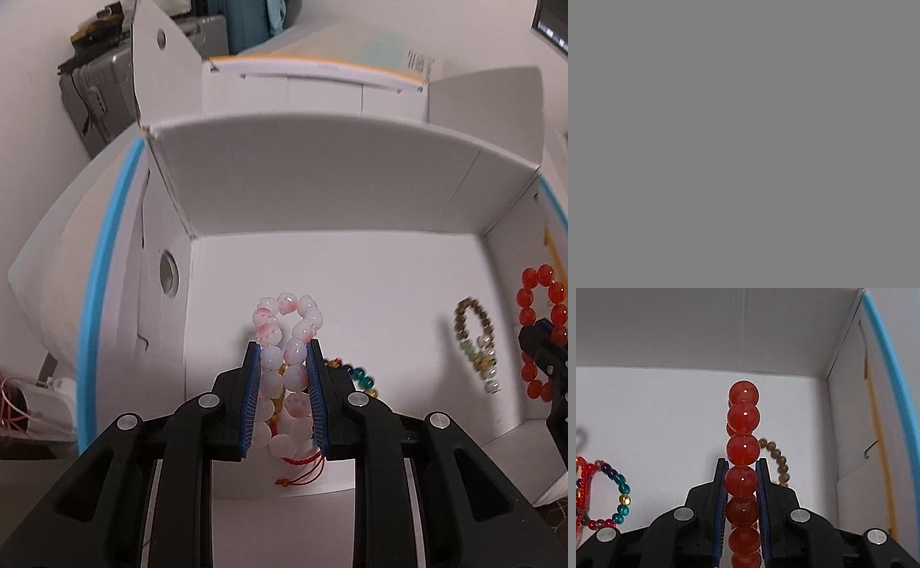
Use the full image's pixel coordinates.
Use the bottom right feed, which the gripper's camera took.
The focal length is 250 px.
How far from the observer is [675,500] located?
0.199m

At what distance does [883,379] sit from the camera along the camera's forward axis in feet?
0.440

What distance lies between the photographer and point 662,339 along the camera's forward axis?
0.716 ft

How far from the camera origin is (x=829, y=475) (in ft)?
0.697

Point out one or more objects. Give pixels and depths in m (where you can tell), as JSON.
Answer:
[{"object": "red bead bracelet", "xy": [744, 449]}, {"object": "white corrugated box", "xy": [693, 320], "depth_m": 0.197}]

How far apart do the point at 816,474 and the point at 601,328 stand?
247 millimetres

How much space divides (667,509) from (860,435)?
0.164 m

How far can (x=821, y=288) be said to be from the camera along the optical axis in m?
0.161

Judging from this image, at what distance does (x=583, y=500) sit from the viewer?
18.1 cm

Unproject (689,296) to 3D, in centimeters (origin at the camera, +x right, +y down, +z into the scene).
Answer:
(-4.7, -10.4, 17.5)

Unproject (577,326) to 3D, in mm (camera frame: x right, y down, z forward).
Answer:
(-175, -100, 197)

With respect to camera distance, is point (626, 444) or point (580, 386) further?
point (580, 386)

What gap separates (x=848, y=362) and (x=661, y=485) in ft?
0.627

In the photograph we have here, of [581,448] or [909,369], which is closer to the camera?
[581,448]

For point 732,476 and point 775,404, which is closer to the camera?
point 732,476

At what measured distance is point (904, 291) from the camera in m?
0.411

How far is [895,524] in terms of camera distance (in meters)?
0.111

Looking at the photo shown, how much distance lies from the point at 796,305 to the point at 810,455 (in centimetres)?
13.0
